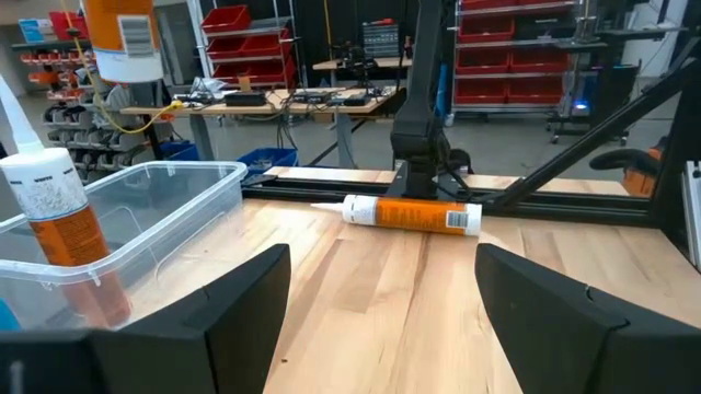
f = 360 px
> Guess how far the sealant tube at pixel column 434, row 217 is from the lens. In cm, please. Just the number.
54.1
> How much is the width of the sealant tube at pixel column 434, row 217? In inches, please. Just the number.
1.8
